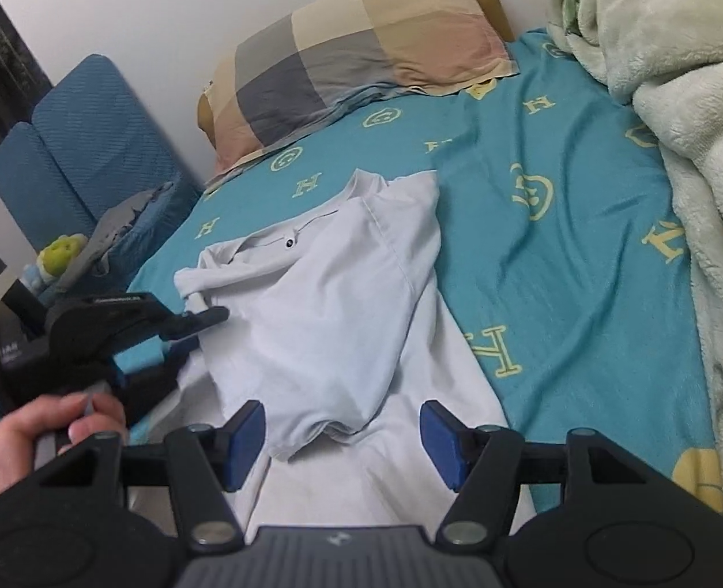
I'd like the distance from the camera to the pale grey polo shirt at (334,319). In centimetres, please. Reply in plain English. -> The depth of the pale grey polo shirt at (334,319) is 32.5 centimetres.
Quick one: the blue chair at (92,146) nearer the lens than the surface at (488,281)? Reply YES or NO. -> NO.
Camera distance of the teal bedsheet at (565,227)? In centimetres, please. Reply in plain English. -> The teal bedsheet at (565,227) appears at a camera distance of 34.3 centimetres.
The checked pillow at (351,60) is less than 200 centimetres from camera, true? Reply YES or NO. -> YES.
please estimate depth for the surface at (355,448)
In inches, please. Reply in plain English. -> The surface at (355,448) sits 9.9 inches from the camera.
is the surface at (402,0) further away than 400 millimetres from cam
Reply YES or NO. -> YES.
